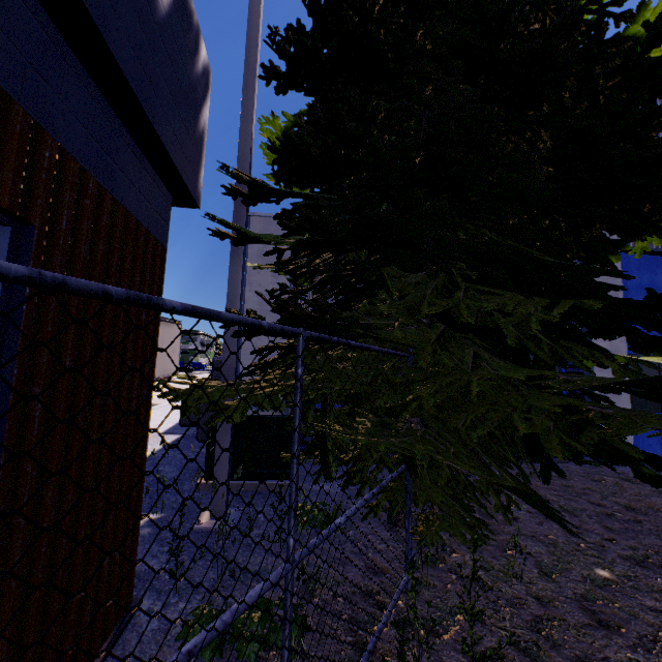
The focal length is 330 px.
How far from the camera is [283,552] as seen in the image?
3.47 metres

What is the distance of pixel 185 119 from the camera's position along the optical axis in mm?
2760

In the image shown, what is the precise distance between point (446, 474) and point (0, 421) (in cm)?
360

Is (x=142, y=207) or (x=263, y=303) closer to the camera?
(x=142, y=207)

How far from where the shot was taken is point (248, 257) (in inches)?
276

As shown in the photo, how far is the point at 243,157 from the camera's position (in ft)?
14.8

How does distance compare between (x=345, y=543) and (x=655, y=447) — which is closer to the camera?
(x=345, y=543)

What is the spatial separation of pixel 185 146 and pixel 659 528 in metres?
7.33

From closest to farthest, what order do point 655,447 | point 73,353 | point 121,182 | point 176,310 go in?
1. point 176,310
2. point 73,353
3. point 121,182
4. point 655,447

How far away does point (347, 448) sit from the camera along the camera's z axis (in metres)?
3.16

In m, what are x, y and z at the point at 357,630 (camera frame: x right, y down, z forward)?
(0.20, 2.31, 2.55)

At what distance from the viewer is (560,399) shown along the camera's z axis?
264cm

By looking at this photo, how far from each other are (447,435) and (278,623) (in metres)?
2.05

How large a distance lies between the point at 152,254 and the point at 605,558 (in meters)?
5.64

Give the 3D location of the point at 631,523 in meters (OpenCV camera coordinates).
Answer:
(4.17, 2.68, 4.59)

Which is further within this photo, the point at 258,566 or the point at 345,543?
the point at 345,543

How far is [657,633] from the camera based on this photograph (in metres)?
2.64

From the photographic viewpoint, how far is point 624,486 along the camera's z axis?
5.89m

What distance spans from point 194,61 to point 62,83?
1.76 metres

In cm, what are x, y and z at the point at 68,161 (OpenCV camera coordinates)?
(-133, -86, 168)

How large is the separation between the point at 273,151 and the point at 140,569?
4.01m

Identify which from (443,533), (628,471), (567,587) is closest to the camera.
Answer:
(567,587)

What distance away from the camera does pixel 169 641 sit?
2.39 meters
